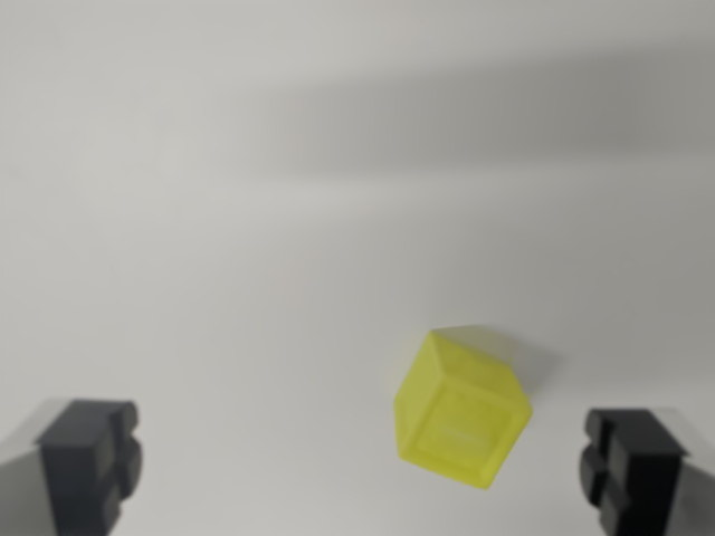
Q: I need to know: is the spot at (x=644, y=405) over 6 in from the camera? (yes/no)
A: yes
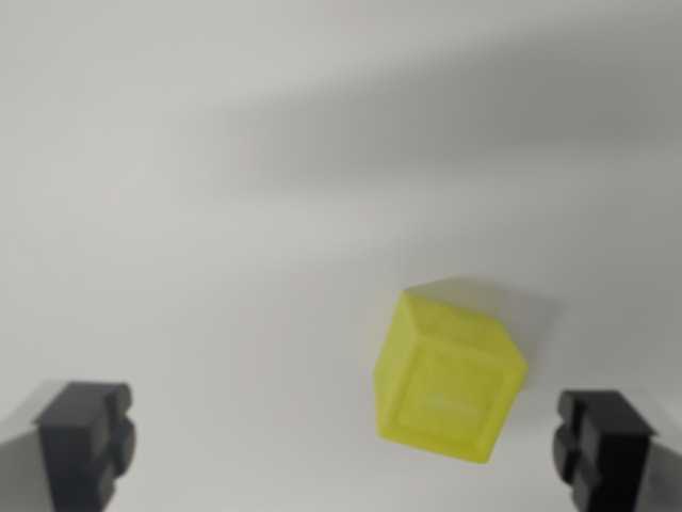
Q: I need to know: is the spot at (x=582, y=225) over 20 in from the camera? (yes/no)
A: no
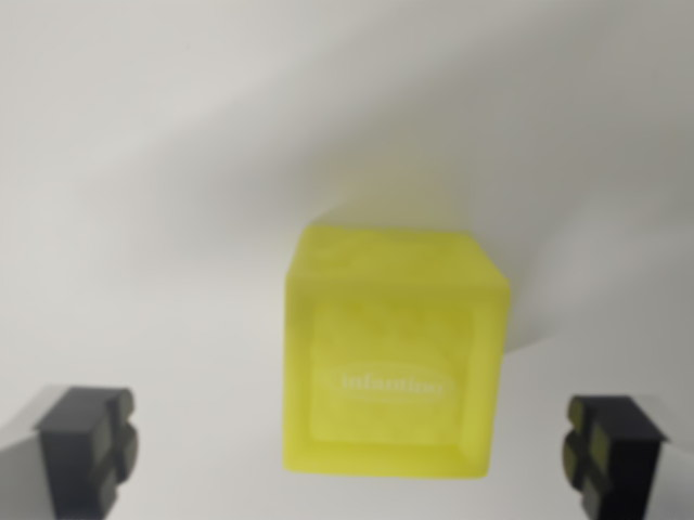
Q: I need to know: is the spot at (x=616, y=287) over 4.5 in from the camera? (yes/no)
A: yes
